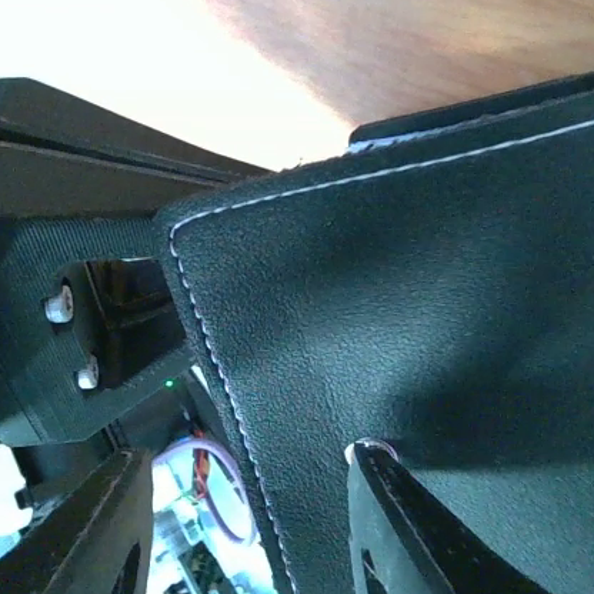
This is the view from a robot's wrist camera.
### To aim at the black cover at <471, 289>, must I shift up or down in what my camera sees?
Up

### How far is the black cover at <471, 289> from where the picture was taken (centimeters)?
8 centimetres

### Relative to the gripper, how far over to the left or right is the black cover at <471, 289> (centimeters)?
Right 3 centimetres

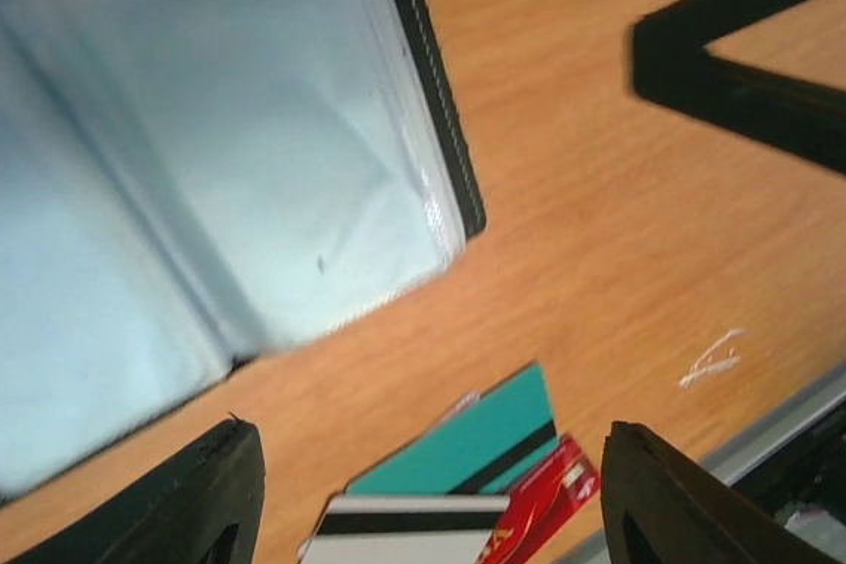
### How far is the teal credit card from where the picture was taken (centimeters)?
23 centimetres

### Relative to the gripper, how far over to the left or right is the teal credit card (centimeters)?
Right 2 centimetres

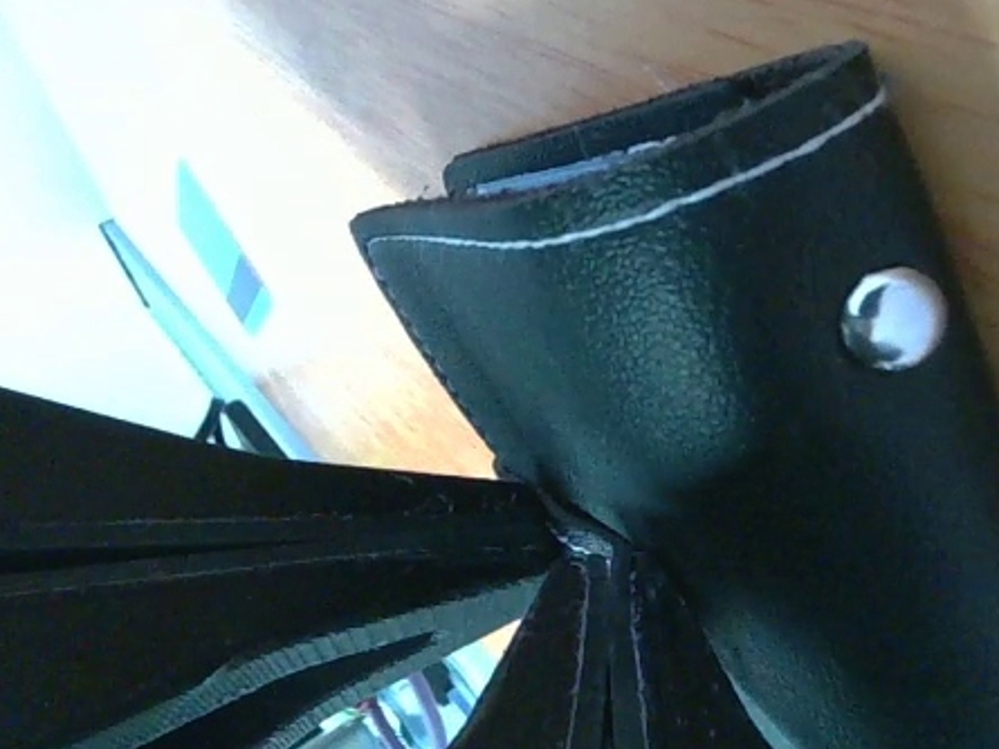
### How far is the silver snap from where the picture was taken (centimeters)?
6 centimetres

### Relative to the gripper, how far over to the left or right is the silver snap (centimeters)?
Right 2 centimetres

